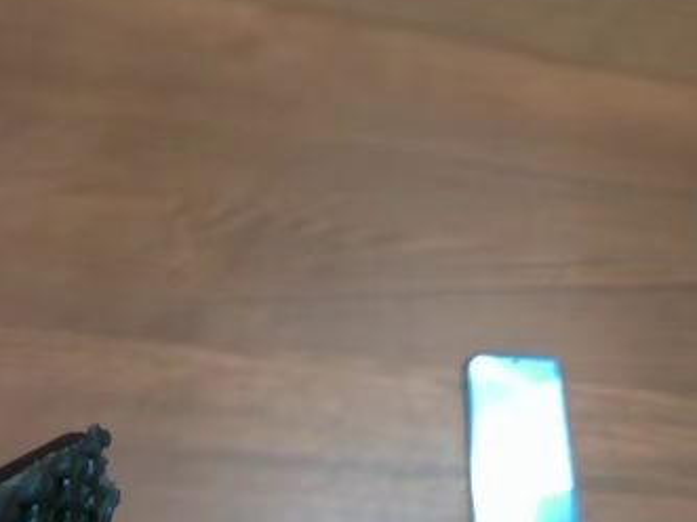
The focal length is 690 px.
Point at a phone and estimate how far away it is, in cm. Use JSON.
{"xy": [523, 474], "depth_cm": 49.4}
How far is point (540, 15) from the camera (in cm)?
71.0
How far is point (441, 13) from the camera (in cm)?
70.8
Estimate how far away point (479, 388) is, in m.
0.520
